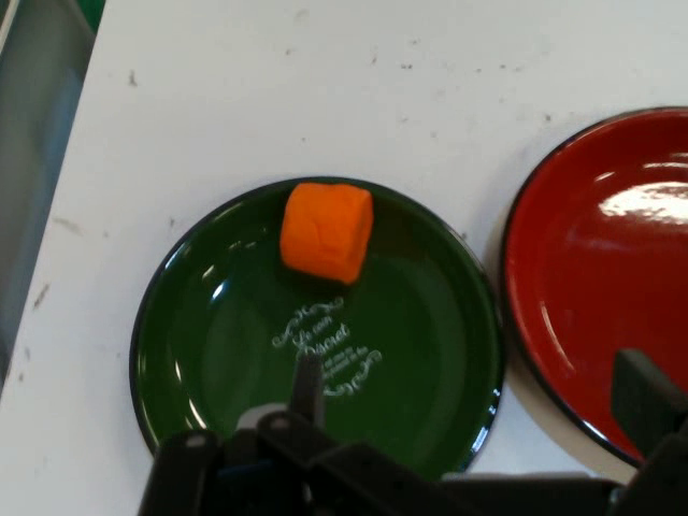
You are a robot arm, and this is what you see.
Point (200, 180) to the green plate at (419, 356), how far (millimetres)? Roughly is fine. Return JSON.
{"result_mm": 202}
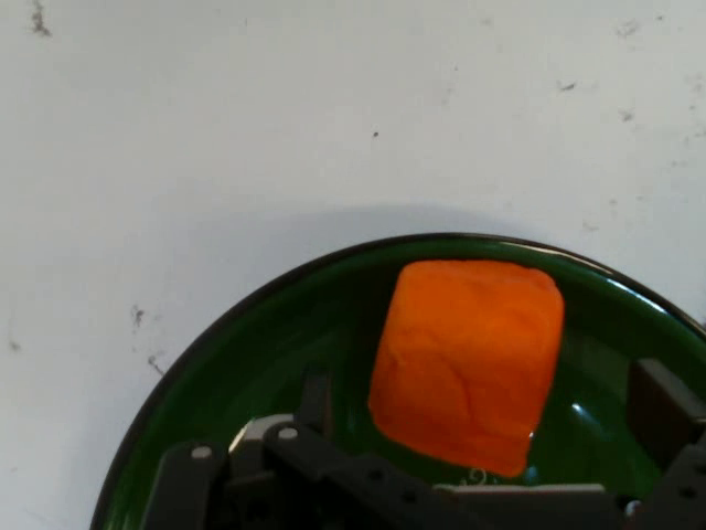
Point (41, 180) to the dark green plate at (220, 388), how far (millimetres)? Roughly is fine. Return JSON.
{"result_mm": 114}
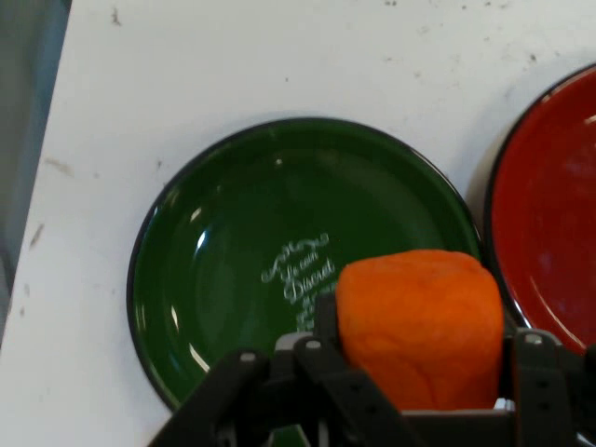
Point (521, 77) to the red plate at (550, 206), how far (millimetres)? Roughly is fine. Return JSON.
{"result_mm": 99}
